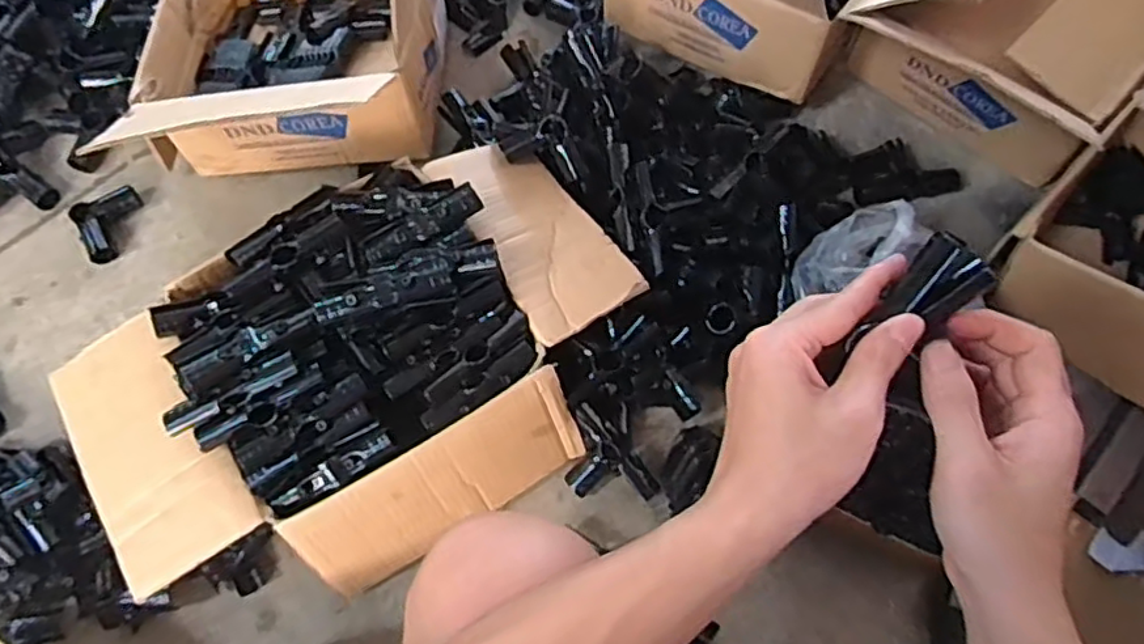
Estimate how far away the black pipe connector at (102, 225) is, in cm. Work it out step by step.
Edges: (79, 235), (144, 204)
Physical size ≈ 9.2 cm
Apparent size = √((144 − 79)² + (235 − 204)²) = 72 px
Focal length ≈ 740 px
Depth = focal length × physical size / apparent size = 740 × 9.2 / 72 = 94.6 cm
